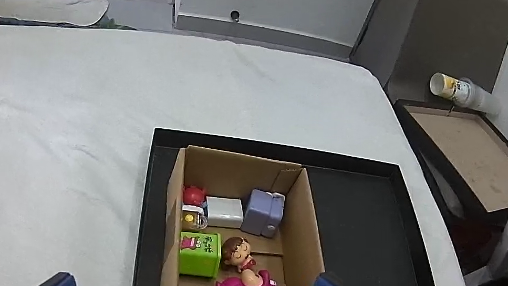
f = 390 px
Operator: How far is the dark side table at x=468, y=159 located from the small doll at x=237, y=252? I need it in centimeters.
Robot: 62.6 centimeters
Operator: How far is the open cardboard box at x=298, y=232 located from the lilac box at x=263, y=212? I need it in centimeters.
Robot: 4.5 centimeters
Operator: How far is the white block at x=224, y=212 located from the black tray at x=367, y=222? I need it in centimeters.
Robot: 21.8 centimeters
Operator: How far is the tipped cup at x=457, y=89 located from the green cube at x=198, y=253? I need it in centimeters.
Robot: 80.0 centimeters
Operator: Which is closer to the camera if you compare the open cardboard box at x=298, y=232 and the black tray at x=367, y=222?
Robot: the open cardboard box
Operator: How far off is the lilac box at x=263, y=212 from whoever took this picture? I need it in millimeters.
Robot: 425 millimeters
